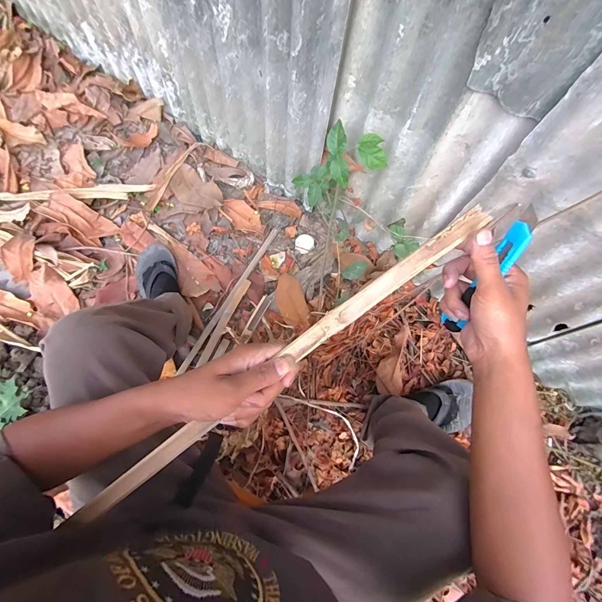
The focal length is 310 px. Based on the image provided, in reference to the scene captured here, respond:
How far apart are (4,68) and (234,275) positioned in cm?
119.2

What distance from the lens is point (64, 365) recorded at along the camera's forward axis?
39.1 centimetres

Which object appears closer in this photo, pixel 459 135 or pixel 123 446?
pixel 123 446

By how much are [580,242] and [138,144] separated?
123.5cm

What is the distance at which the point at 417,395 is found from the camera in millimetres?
812

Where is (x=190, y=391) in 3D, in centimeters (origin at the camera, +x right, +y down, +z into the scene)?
(-9.8, 8.0, 27.4)

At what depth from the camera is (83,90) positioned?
1.103m

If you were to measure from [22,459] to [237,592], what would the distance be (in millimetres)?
244

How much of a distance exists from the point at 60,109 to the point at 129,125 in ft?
0.740

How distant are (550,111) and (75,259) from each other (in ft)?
3.716

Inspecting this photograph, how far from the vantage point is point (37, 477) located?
0.314 meters

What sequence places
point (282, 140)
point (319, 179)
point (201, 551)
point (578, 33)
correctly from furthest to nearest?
1. point (282, 140)
2. point (319, 179)
3. point (578, 33)
4. point (201, 551)

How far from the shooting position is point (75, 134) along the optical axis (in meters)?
1.078

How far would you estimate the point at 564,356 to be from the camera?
745 mm

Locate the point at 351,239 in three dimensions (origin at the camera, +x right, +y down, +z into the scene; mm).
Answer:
(153, -185, 937)

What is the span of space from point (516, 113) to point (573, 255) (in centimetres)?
28.8

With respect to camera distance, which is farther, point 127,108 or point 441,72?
point 127,108

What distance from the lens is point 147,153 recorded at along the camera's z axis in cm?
104.8

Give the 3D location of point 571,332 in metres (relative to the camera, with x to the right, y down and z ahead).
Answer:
(0.602, 0.070, 0.690)

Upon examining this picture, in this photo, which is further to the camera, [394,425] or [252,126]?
[252,126]

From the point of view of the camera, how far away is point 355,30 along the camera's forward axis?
0.545 meters

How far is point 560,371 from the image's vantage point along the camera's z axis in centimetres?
78.9

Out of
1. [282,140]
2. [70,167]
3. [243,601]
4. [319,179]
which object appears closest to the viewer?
[243,601]
